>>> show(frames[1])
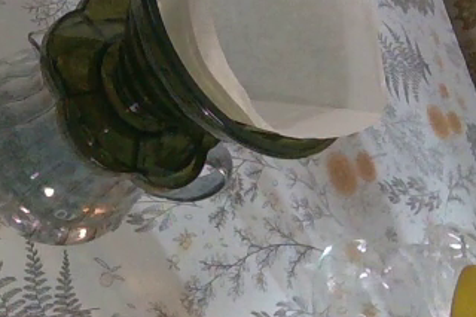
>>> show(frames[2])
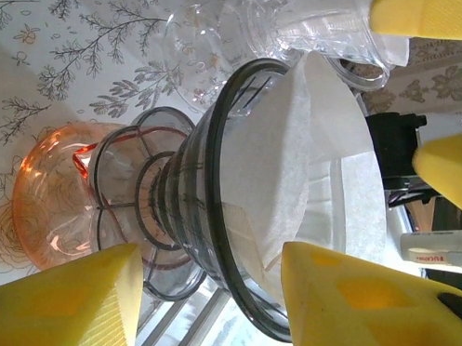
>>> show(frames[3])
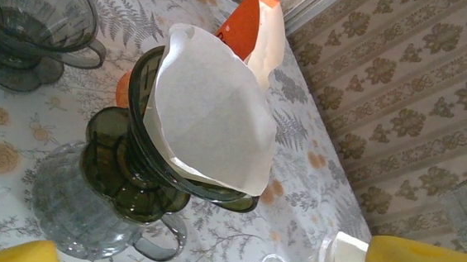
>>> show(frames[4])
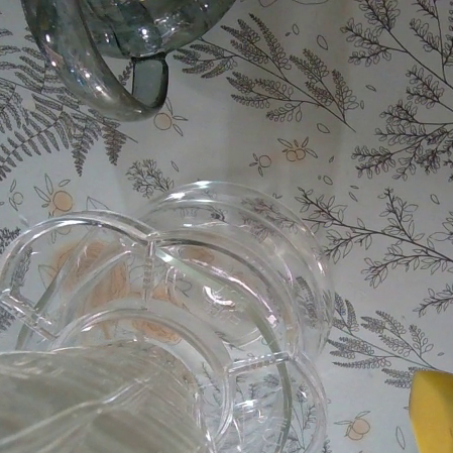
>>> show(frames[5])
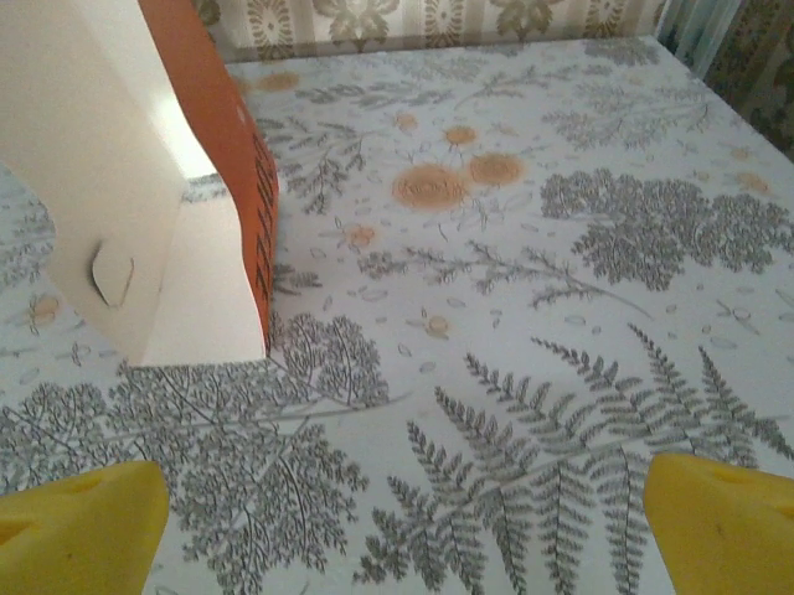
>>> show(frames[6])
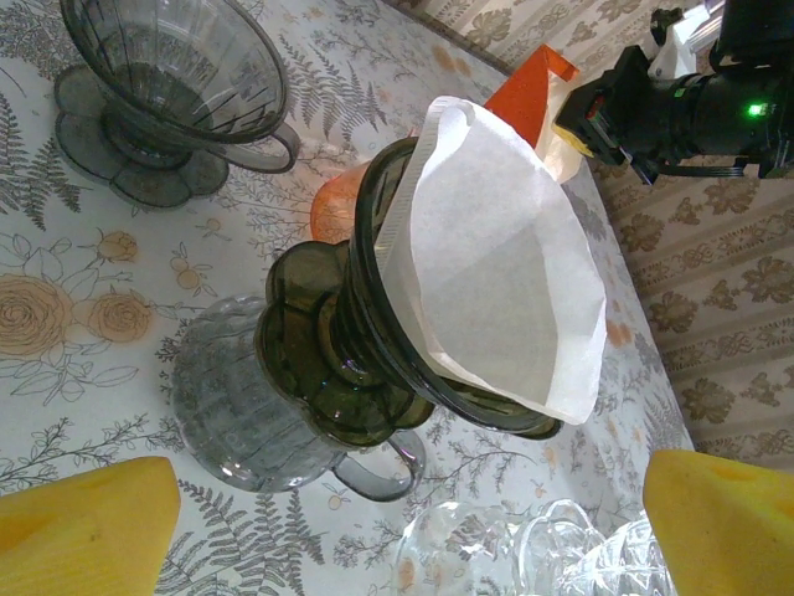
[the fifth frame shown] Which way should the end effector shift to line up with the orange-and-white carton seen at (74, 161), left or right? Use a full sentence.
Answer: The orange-and-white carton seen at (74, 161) is positioned to the gripper's left.
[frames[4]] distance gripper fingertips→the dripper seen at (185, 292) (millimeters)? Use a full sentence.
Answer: The dripper seen at (185, 292) sits 116 mm from the gripper's fingertips.
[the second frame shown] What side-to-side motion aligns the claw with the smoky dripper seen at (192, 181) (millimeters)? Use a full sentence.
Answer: The TCP must translate sideways to align with the smoky dripper seen at (192, 181), by 6 mm left.
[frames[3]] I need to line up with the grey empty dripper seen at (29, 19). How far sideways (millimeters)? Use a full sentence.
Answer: To be in line with the grey empty dripper seen at (29, 19), the fingertips should slide 171 mm left.
